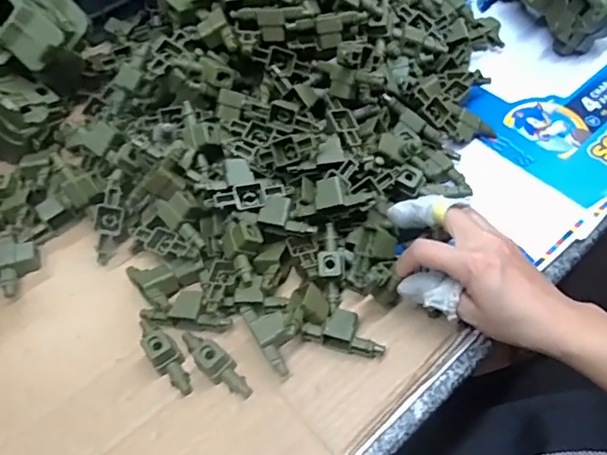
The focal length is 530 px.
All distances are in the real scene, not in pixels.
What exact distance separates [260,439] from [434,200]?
0.202m

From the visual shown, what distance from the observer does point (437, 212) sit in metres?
0.355

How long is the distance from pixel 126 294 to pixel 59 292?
2.17 inches

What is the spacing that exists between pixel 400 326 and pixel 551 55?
14.56 inches

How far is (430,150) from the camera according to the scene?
46.8 centimetres

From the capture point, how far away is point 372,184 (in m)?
0.411

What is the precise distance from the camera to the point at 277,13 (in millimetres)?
449

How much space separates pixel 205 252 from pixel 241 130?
0.107 meters

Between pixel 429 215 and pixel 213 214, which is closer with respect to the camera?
pixel 429 215

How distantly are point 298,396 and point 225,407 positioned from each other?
50 millimetres

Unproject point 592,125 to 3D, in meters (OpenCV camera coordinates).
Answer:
(0.283, -0.099, 0.489)

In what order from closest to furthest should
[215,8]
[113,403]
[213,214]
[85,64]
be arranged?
[113,403]
[213,214]
[215,8]
[85,64]

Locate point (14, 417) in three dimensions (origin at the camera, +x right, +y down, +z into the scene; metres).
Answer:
(-0.197, 0.134, 0.389)

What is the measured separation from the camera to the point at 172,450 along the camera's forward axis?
0.353 meters

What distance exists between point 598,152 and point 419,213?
0.225m

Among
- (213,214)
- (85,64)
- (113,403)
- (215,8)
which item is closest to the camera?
(113,403)

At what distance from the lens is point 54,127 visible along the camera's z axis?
1.726ft

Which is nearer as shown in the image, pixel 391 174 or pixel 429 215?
pixel 429 215

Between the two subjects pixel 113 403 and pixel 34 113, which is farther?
pixel 34 113

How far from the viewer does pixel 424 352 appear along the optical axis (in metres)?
0.369

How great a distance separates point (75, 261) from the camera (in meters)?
0.456

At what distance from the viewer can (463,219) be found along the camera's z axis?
0.351 m

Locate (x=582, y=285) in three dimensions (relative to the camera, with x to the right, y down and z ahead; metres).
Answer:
(0.871, 0.180, 1.529)
